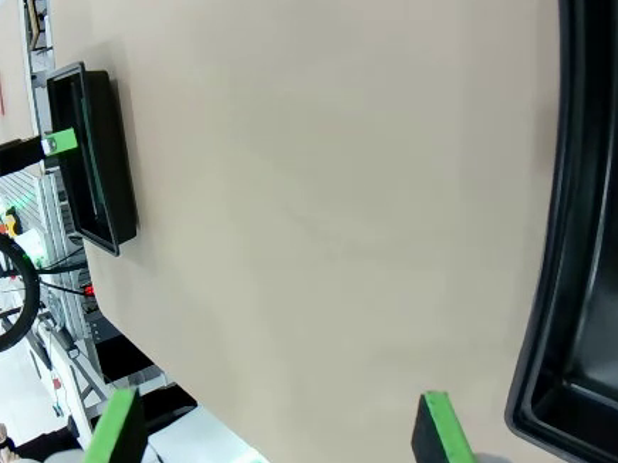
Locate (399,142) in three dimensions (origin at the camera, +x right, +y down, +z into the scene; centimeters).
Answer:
(4.3, -4.2, 23.2)

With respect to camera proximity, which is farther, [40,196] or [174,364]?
[40,196]

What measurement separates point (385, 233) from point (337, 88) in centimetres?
7.7

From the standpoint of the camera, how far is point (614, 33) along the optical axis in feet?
0.467

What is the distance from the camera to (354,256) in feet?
0.899

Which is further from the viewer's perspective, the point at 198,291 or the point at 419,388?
the point at 198,291

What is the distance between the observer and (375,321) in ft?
0.901

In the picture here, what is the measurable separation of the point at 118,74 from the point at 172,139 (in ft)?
0.372

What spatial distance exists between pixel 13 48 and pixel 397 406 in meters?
1.611

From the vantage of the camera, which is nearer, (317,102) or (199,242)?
(317,102)

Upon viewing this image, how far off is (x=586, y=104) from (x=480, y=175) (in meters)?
0.069

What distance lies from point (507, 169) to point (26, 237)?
1.707 meters

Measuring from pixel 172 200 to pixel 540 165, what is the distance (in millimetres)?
313

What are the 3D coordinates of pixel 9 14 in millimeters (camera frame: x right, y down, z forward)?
(-949, -720, 1331)

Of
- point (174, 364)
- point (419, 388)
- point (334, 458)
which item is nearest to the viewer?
point (419, 388)

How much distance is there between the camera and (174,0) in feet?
1.112

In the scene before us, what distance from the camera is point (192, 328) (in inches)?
17.91

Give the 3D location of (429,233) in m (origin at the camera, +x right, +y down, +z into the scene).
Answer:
(0.057, 0.001, 0.233)

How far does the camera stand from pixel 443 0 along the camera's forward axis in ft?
0.633

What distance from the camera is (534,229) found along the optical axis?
0.192m

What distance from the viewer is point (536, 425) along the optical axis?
174 mm

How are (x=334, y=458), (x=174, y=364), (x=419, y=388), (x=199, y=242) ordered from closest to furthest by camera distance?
1. (x=419, y=388)
2. (x=334, y=458)
3. (x=199, y=242)
4. (x=174, y=364)

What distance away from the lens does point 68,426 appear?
198.4cm
